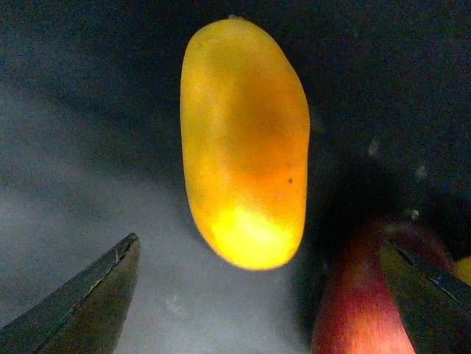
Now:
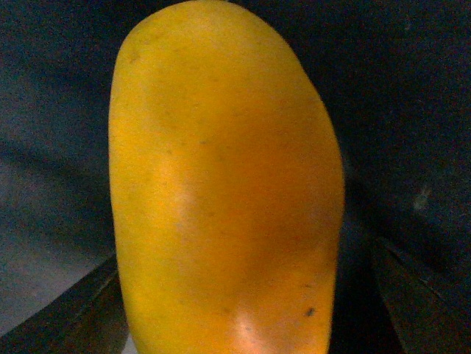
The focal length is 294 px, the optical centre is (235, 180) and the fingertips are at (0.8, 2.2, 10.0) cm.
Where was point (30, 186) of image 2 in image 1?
[110, 131]
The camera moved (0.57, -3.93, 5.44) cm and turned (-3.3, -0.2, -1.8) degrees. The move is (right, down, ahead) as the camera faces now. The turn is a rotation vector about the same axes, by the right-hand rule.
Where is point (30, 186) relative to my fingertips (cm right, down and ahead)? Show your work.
Match in image 1: (110, 131)
Lens distortion: small
Corrected for the turn = (110, 131) rotated by (3.3, 0.2, 1.8) degrees = (112, 110)
Shift in x = 112 - 30 = 82 px
Pixels from centre = 112 - 235 = -123 px
Depth = (focal length * move right - pixels from centre * move ahead) / shift = (294 * 0.57 - (-123) * 5.44) / 82 = (167.58 - (-669.12)) / 82 = 836.7 / 82 = 10.2 cm
Right of the camera = (x - centre x) * depth / focal length = (30 - 235) * 10.2 / 294 = -7.1 cm
Down from the camera = (y - centre y) * depth / focal length = (186 - 180) * 10.2 / 294 = 0.2 cm
From the fingertips = (right, down, depth) - fingertips = (-7.1, 0.2, 10.2) - (0.8, 2.2, 10.0) = (-7.9, -2.0, 0.2) cm
Between the fingers? no
